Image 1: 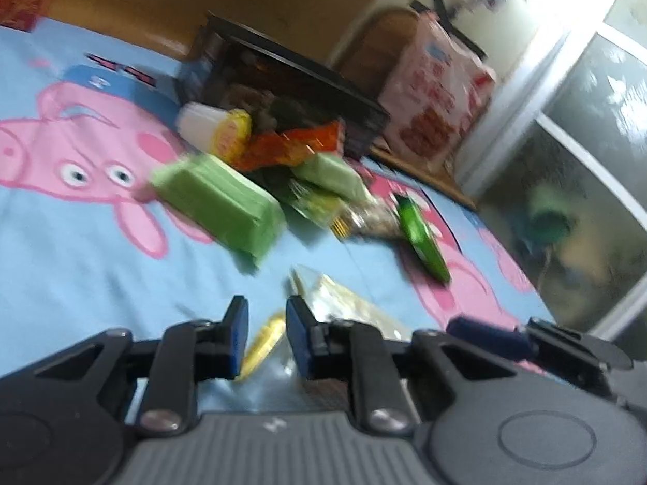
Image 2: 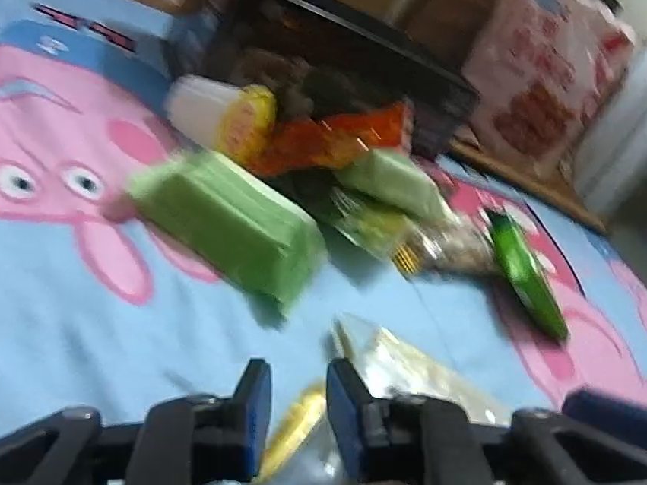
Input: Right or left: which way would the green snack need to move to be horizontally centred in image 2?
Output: right
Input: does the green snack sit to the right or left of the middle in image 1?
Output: left
